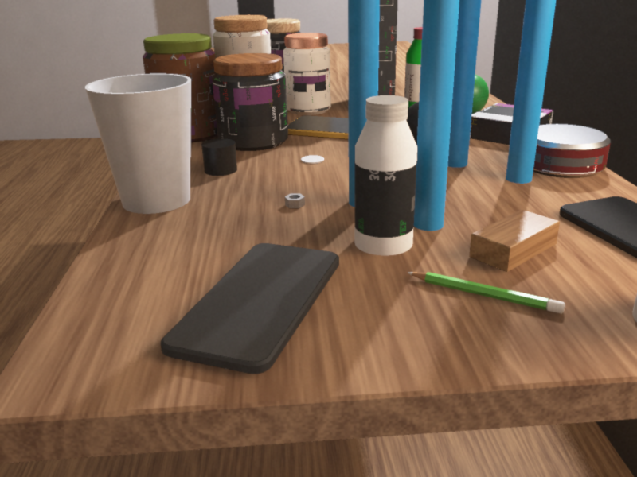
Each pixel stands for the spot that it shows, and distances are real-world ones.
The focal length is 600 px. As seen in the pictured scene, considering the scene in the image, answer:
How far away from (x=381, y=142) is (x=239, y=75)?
11.99 inches

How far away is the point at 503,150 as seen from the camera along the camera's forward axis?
0.69 metres

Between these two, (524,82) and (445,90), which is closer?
(445,90)

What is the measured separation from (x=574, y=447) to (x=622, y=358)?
2.876 feet

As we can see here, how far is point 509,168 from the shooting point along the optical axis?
0.60 meters

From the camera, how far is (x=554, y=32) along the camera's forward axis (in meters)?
1.25

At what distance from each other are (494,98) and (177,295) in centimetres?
69.2

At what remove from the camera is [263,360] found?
1.093ft

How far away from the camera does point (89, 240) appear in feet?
1.64

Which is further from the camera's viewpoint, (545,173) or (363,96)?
(545,173)

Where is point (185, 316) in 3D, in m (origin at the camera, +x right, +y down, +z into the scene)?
(-0.082, 0.048, 0.376)

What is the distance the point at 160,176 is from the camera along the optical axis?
53.4 centimetres

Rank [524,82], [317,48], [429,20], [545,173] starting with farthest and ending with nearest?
[317,48] > [545,173] > [524,82] > [429,20]

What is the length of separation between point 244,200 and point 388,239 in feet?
0.57

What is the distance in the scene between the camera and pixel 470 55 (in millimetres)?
596

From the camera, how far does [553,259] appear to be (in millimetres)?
449

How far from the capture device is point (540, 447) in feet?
3.63

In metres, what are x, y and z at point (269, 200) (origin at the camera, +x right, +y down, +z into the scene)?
(-0.046, -0.036, 0.571)

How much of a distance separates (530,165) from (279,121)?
29.0cm

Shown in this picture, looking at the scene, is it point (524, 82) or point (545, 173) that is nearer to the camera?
point (524, 82)

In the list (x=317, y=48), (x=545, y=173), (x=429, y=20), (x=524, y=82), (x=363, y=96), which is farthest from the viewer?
(x=317, y=48)

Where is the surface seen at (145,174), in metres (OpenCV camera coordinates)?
(-0.151, -0.056, 0.528)

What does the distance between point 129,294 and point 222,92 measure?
34.3 cm
